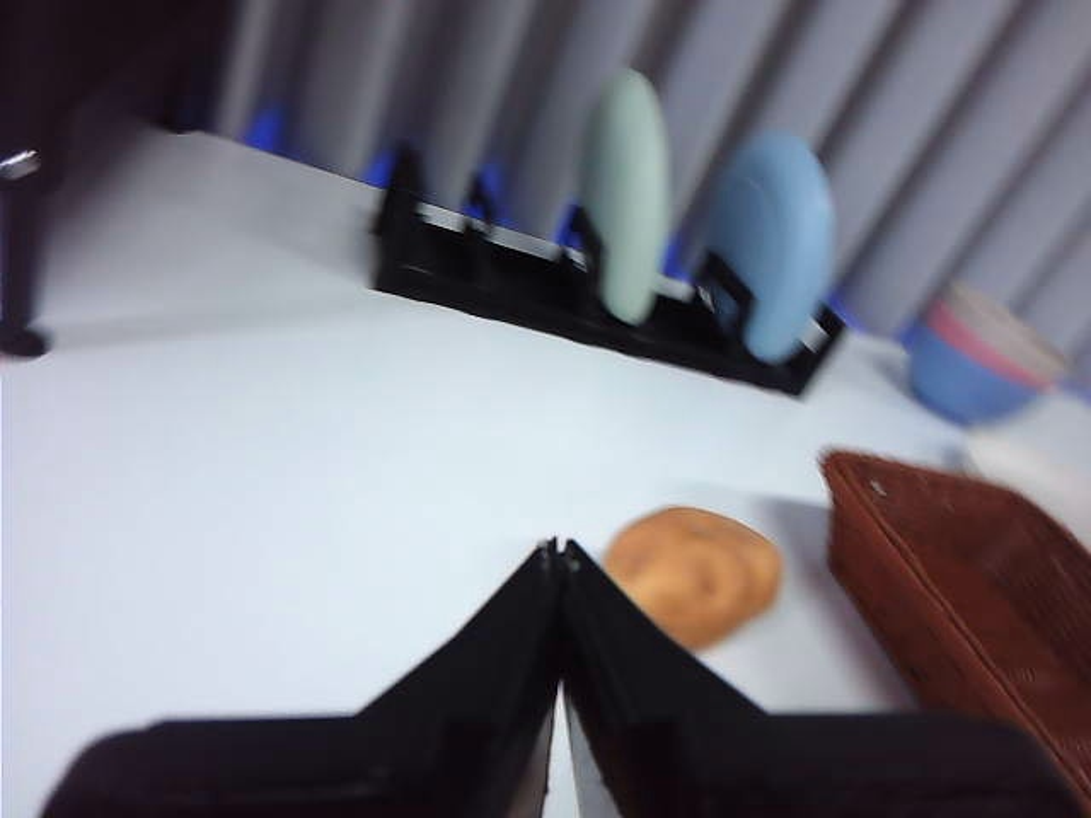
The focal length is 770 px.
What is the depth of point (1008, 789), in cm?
5.2
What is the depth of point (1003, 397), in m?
0.790
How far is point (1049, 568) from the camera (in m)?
0.498
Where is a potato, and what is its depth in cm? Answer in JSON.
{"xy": [694, 575], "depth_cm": 33.5}
